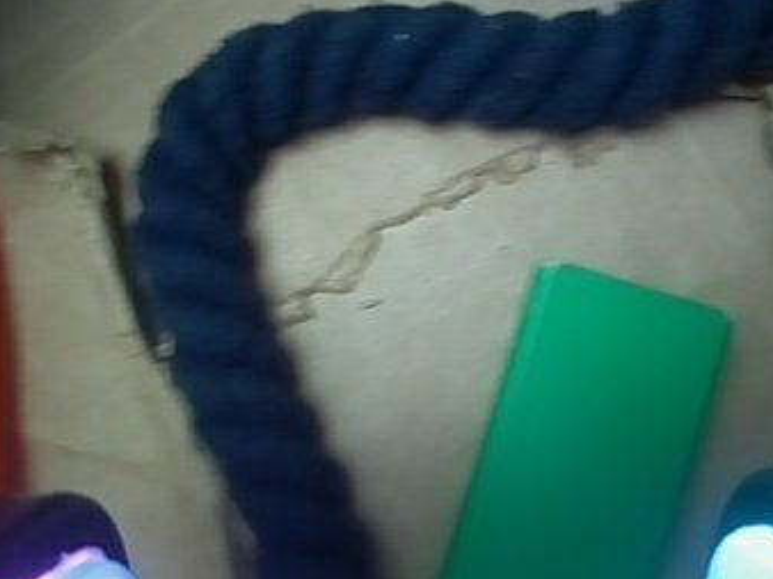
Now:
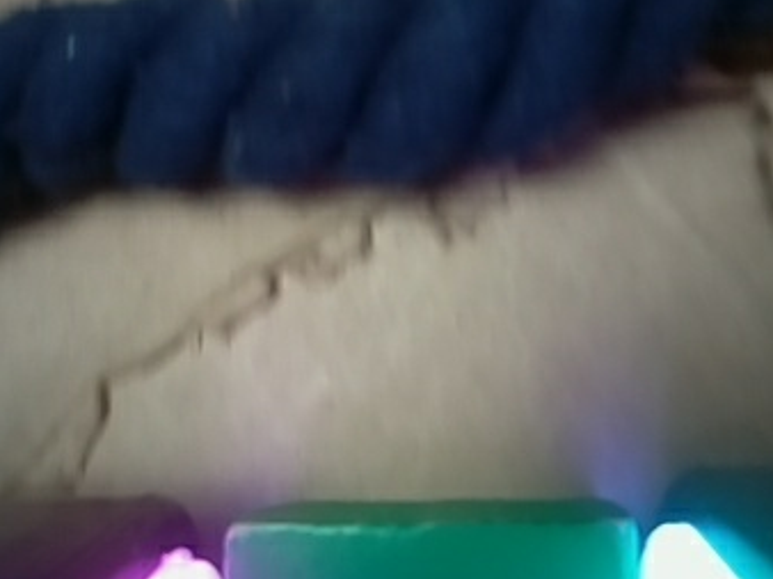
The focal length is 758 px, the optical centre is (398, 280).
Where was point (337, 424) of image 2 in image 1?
[508, 260]
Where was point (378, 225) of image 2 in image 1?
[540, 152]
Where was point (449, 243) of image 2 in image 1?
[578, 167]
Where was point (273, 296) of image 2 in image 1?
[477, 188]
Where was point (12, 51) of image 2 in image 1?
[358, 35]
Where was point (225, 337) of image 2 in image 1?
[447, 208]
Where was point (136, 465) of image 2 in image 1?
[390, 274]
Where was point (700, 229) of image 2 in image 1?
[722, 171]
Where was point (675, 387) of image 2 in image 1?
[698, 255]
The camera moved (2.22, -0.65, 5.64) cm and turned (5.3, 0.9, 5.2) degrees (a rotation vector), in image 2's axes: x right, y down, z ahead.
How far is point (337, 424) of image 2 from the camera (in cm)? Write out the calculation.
Match in image 1: (508, 260)
Lens distortion: small
With the camera's turn undone = (508, 260) rotated by (-5.3, -0.9, -5.2) degrees = (497, 321)
Parallax in x = 497 − 337 = 160 px
Pixels from centre = 497 − 398 = 99 px
Depth = (focal length × move right − pixels from centre × move ahead) / parallax = (758 × 2.22 − 99 × 5.64) / 160 = (1682.76 − 558.36) / 160 = 1124.4 / 160 = 7.0 cm
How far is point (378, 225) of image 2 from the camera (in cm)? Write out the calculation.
Match in image 1: (540, 152)
Lens distortion: small
With the camera's turn undone = (540, 152) rotated by (-5.3, -0.9, -5.2) degrees = (517, 212)
Parallax in x = 517 − 378 = 139 px
Pixels from centre = 517 − 398 = 119 px
Depth = (focal length × move right − pixels from centre × move ahead) / parallax = (758 × 2.22 − 119 × 5.64) / 139 = (1682.76 − 671.16) / 139 = 1011.6 / 139 = 7.3 cm
